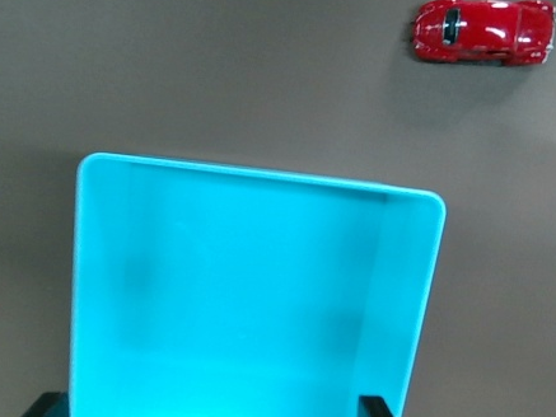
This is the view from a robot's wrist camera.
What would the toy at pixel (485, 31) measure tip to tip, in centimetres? 10.2
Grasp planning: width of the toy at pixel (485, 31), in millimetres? 44
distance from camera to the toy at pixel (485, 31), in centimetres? 35.7
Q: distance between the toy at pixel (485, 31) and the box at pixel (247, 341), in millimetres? 317
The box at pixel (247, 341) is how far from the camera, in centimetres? 45.1
